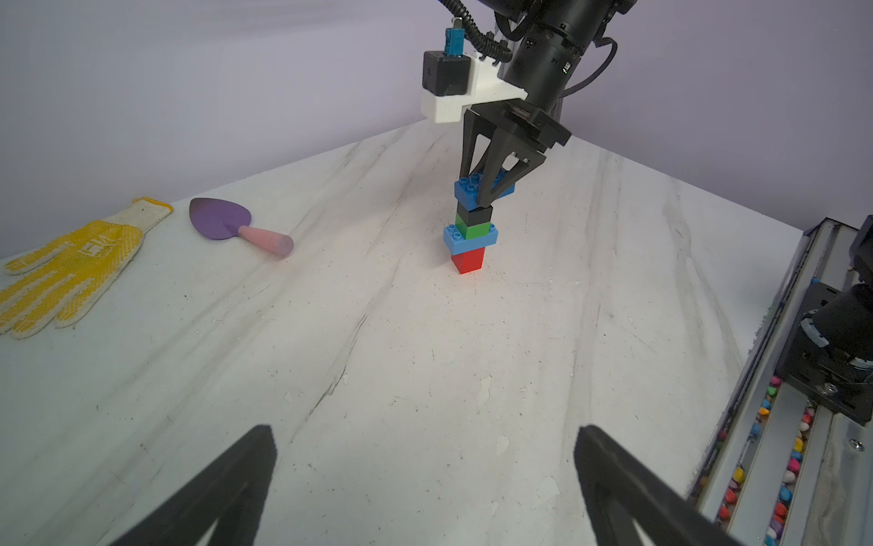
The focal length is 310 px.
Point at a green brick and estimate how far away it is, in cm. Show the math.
Location: (480, 230)
Edge pixels: (455, 225), (488, 233)
Size in pixels = sqrt((488 - 455)^2 + (233 - 225)^2) = 34 px
Real size: about 4.1 cm
Depth = focal length * real size / size in pixels = 310 * 4.1 / 34 = 37.4 cm
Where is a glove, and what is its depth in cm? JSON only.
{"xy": [89, 255], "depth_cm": 41.4}
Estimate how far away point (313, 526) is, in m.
0.240
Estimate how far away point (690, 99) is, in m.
0.606
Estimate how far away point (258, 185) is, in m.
0.550
